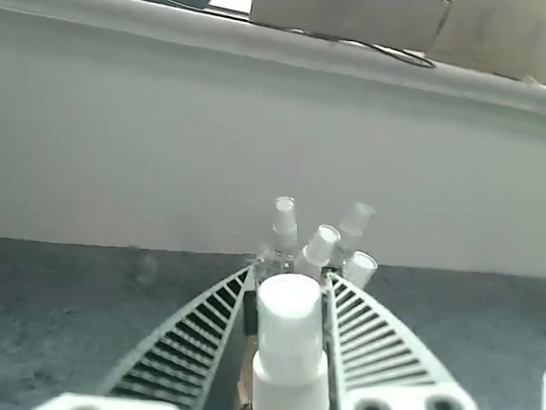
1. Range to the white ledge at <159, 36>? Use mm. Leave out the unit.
381
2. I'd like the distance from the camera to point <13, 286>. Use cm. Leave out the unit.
40.9
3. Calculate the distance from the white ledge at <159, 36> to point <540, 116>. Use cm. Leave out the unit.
42.9
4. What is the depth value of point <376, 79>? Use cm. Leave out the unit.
40.5
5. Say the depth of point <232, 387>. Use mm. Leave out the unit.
102
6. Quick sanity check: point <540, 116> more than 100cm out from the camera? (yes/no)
No.
